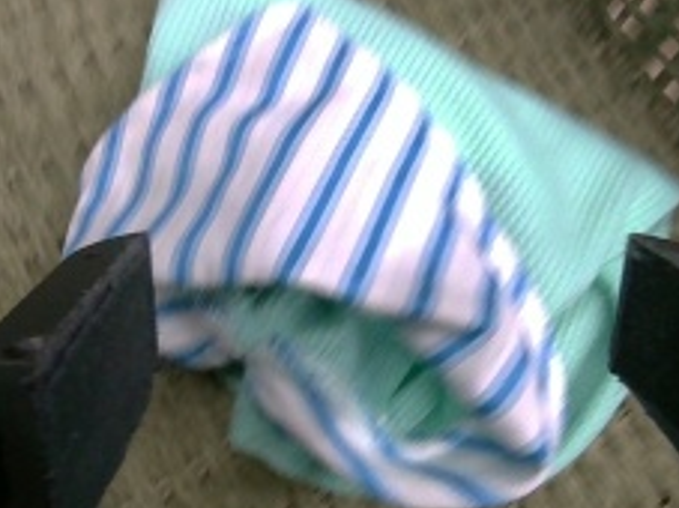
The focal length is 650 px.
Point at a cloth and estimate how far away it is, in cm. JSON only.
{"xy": [387, 216], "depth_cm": 14.6}
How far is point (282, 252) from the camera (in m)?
0.14
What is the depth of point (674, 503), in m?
0.18
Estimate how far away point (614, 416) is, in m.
0.19
